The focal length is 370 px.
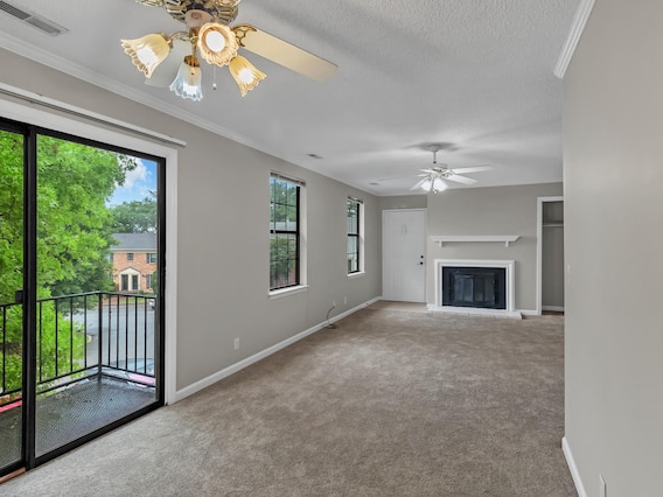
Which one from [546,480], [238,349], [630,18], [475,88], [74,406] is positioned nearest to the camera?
[630,18]

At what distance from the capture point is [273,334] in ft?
14.9

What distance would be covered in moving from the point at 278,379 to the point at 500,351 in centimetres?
272

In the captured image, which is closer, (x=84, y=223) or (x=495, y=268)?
(x=84, y=223)

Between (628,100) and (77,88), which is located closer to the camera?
(628,100)

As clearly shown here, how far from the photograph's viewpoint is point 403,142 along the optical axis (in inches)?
160

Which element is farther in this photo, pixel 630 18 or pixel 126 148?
pixel 126 148

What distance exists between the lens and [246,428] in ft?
8.87

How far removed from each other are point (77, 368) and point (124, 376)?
16.8 inches

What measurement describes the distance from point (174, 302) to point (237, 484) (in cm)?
156

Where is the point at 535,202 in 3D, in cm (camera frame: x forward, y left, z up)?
(658, -364, 82)

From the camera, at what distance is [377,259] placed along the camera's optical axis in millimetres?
8197

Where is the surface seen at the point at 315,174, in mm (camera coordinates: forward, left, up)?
(5522, 226, 1093)

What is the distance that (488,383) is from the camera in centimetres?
352

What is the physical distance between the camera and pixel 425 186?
4638 mm

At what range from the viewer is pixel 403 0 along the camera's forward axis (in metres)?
1.67

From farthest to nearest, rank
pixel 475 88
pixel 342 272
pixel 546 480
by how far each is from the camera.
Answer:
1. pixel 342 272
2. pixel 475 88
3. pixel 546 480

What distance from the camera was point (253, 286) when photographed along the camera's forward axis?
4.18 m

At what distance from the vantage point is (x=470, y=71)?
2382 mm

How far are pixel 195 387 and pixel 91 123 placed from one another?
2.27m

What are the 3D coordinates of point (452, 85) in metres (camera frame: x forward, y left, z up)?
(2.59, -0.84, 1.13)

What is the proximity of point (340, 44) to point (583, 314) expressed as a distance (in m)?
1.91

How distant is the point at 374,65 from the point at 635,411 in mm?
2117
